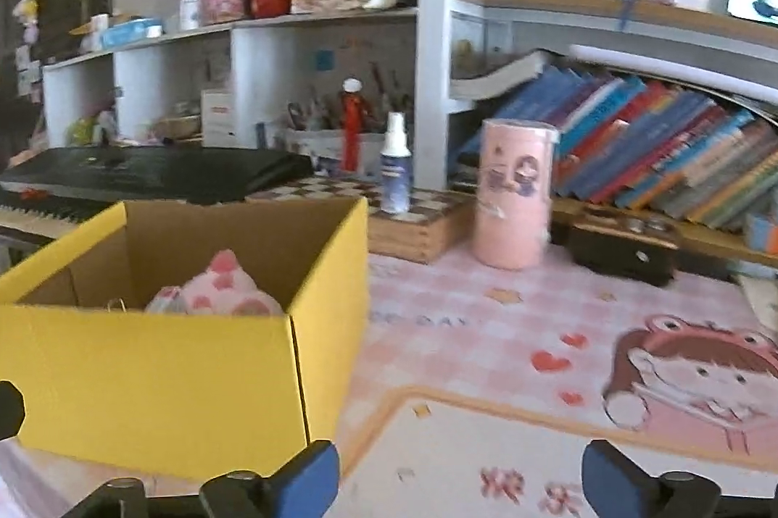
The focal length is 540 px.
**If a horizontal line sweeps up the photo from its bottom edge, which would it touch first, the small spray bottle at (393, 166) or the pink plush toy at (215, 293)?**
the pink plush toy

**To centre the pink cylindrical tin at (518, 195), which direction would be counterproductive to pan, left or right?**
left

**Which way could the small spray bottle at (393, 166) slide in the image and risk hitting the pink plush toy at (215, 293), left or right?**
left

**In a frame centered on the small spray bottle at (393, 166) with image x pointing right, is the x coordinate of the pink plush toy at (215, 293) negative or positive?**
negative

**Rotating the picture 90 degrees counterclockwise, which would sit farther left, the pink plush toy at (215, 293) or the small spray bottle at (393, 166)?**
the small spray bottle

